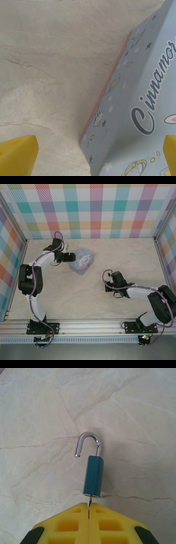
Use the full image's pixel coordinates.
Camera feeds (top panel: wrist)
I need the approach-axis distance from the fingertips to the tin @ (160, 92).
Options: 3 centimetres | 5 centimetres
3 centimetres
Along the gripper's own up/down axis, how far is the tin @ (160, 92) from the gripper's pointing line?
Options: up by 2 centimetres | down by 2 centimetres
up by 2 centimetres
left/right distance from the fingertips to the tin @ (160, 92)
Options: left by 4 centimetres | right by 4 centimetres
right by 4 centimetres
